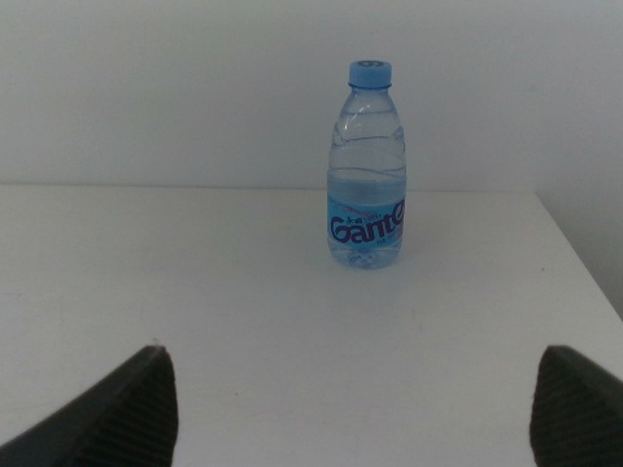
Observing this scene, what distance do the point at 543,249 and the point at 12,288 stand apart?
17.83 inches

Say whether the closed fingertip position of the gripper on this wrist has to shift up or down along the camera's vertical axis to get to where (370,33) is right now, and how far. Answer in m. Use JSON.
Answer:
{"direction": "up", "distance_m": 0.227}

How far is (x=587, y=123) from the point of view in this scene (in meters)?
0.609

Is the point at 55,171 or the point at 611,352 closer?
the point at 611,352

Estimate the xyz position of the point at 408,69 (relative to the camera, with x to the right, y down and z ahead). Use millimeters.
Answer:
(97, -164, 587)

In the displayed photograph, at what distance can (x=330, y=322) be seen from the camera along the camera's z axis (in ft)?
1.407

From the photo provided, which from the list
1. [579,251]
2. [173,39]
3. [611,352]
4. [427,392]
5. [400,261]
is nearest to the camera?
[427,392]

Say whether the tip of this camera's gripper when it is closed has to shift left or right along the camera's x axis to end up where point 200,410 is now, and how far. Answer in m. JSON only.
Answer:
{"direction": "left", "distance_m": 0.074}

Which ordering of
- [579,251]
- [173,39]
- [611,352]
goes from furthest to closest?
1. [579,251]
2. [173,39]
3. [611,352]

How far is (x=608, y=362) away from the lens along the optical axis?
0.390 meters

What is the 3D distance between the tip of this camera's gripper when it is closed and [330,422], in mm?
236

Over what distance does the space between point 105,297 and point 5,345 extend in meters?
0.077

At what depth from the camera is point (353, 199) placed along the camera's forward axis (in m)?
0.468

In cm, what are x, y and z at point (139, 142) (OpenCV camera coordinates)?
(-18.3, -9.8, 62.9)

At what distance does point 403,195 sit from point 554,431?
1.255ft

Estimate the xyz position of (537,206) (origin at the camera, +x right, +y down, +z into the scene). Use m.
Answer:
(0.239, -0.028, 0.619)

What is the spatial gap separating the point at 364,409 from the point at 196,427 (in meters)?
0.098

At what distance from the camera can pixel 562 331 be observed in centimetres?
42.3

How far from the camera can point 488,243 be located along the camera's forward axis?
0.544 meters

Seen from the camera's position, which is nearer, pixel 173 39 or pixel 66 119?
pixel 173 39

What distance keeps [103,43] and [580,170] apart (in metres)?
0.512

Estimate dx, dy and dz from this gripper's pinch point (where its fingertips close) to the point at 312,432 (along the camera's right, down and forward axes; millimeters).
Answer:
(-8, 81, 216)

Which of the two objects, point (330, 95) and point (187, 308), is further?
point (330, 95)

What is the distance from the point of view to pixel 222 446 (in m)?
0.324

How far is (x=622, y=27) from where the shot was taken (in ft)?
1.850

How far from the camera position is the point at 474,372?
0.381 m

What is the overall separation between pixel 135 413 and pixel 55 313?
0.375m
